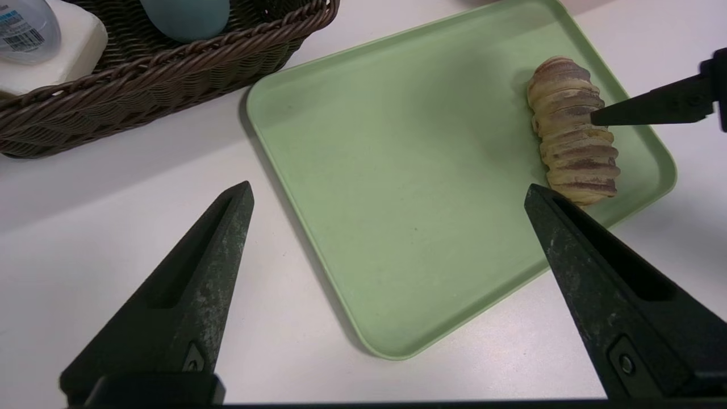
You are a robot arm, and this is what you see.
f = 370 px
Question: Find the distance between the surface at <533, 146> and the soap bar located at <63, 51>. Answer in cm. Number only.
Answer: 40.9

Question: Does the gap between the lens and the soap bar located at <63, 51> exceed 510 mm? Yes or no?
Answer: no

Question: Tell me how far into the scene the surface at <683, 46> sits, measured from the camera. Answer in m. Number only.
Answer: 0.452

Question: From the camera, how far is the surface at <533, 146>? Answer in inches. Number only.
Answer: 14.4

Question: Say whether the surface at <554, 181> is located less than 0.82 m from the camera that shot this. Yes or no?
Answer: yes

